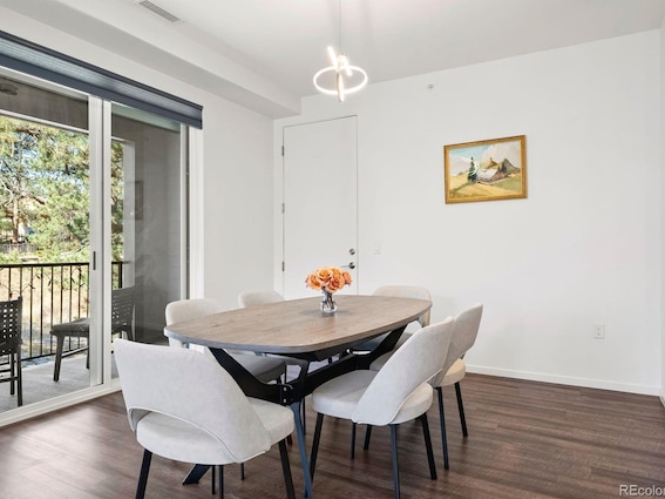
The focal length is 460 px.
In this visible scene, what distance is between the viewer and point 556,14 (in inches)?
128

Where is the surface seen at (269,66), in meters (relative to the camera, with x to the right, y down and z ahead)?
(-0.57, -1.65, 4.09)

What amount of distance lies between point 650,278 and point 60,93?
180 inches

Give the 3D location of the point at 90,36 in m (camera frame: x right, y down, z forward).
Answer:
(-1.64, -1.44, 3.05)

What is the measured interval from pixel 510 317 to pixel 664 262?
1.17 m

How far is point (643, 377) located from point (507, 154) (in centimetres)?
204

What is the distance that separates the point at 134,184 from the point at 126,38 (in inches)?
45.4

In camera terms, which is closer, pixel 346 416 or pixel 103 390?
pixel 346 416

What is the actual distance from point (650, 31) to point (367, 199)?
2590 millimetres

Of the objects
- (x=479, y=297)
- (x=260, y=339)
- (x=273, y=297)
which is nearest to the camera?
(x=260, y=339)

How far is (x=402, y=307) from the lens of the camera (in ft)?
8.86

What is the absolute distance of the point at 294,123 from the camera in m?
5.02

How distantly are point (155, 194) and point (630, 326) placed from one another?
403 cm

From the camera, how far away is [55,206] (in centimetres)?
320

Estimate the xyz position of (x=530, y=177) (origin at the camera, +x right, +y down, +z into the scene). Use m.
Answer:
(1.68, -0.61, 3.91)

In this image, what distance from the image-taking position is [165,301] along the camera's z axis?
4070mm

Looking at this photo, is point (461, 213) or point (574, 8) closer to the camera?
point (574, 8)

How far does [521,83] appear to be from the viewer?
13.0 ft

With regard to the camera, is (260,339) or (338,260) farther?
(338,260)

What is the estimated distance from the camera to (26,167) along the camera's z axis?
304cm

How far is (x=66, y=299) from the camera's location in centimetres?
334

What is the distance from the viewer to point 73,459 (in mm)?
2350

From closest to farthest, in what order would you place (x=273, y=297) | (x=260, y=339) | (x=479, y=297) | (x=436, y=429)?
(x=260, y=339)
(x=436, y=429)
(x=273, y=297)
(x=479, y=297)
